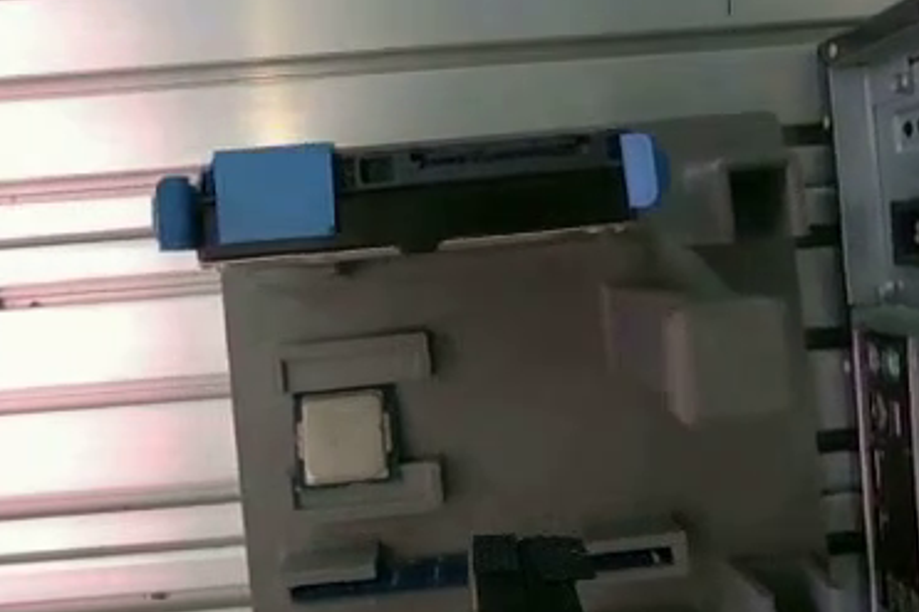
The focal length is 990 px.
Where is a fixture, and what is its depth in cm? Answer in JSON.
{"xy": [513, 343], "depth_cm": 37.0}
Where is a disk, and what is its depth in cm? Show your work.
Pixel: (417, 189)
Edges: (153, 208), (665, 183)
Size in the image = √((665 - 153)² + (208 - 183)²) = 513 px
Real size ≈ 11.1 cm
Distance = focal length · real size / size in the image = 990 · 11.1 / 513 = 21.4 cm
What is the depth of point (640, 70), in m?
0.384
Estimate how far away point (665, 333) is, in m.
0.246
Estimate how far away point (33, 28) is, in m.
0.381
